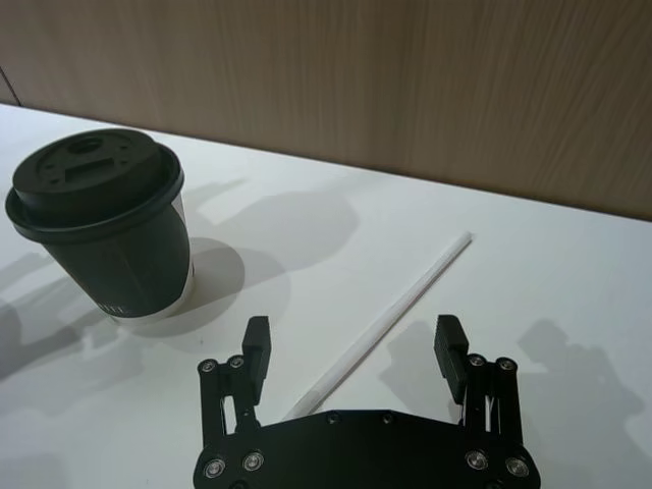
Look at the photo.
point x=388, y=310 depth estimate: 10.9 in
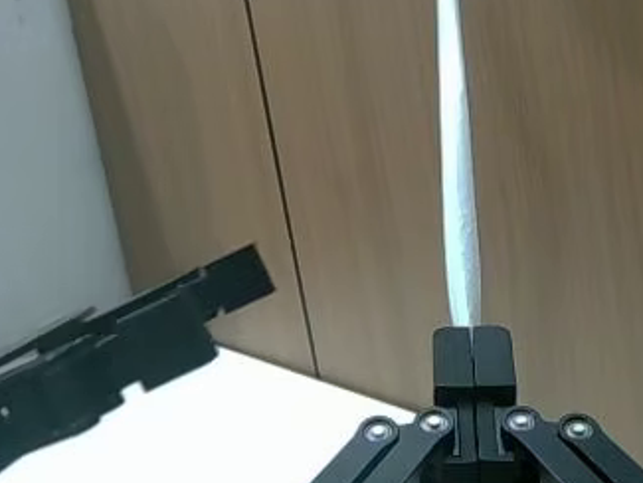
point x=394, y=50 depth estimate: 18.7 in
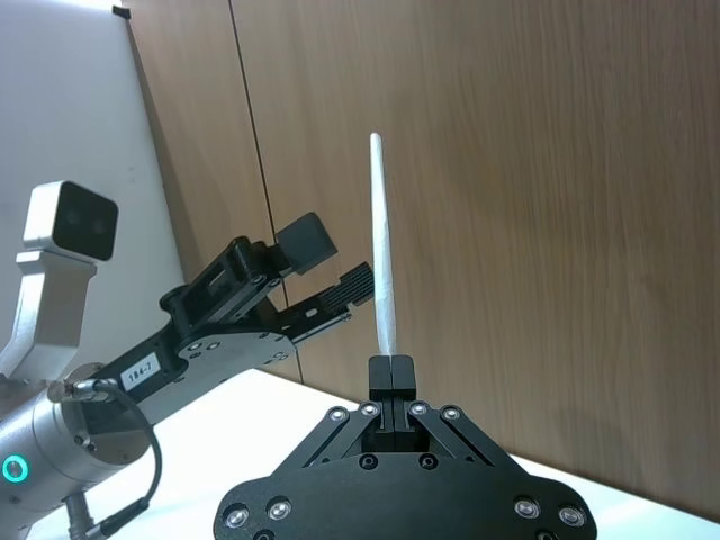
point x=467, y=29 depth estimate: 13.2 in
